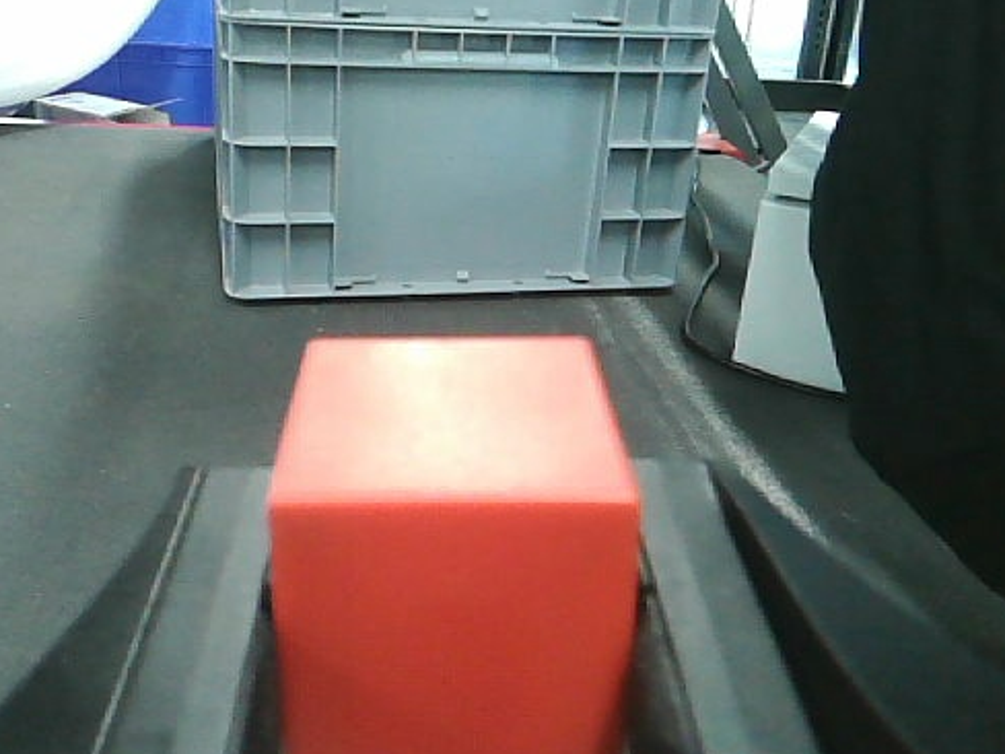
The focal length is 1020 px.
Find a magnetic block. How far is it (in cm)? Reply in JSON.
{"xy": [456, 489], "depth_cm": 8.4}
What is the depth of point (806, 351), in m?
0.766
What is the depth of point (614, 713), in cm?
9.3
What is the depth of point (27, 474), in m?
0.605
